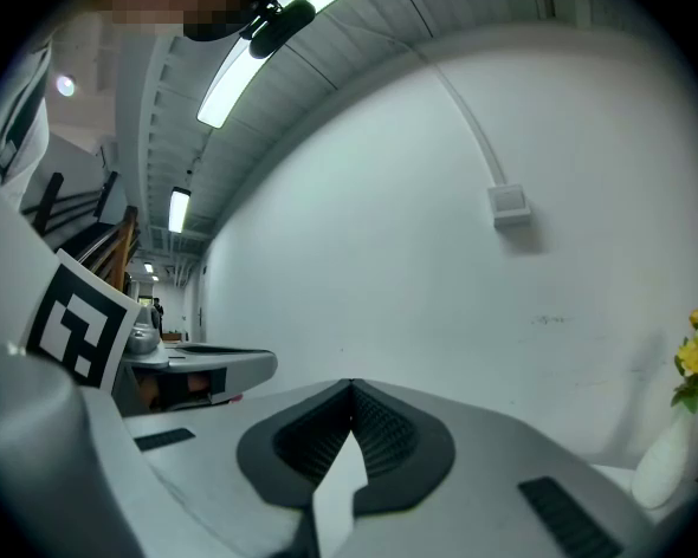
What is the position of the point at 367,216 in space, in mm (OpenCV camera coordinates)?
(63, -215, 601)

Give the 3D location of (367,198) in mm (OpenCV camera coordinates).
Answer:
(65, -291, 612)

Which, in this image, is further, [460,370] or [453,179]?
[453,179]

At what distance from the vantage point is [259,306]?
1021 millimetres

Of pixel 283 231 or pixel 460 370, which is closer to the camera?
pixel 460 370

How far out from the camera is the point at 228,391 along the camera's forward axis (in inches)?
3.66

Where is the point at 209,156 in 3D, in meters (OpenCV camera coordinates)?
(-1.393, -1.252, 1.353)

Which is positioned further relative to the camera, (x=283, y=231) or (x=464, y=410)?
(x=283, y=231)

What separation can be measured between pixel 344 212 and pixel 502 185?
0.52m

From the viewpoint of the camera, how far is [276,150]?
1300 mm

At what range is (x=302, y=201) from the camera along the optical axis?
878mm

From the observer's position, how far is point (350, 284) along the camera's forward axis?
1.988 ft

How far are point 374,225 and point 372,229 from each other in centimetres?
1.7

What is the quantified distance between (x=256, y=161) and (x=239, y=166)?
20.8cm

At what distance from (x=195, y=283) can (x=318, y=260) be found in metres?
4.08

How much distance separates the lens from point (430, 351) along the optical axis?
41.3cm

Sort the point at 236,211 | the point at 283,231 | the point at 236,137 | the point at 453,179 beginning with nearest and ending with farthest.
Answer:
the point at 453,179
the point at 283,231
the point at 236,137
the point at 236,211

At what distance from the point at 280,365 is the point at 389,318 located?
64.2 cm

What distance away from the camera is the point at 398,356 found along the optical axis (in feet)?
1.52

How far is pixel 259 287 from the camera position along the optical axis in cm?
104.4

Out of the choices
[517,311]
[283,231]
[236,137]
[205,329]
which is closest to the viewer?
[517,311]

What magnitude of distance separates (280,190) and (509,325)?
129.1cm

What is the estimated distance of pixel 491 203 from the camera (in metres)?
0.33
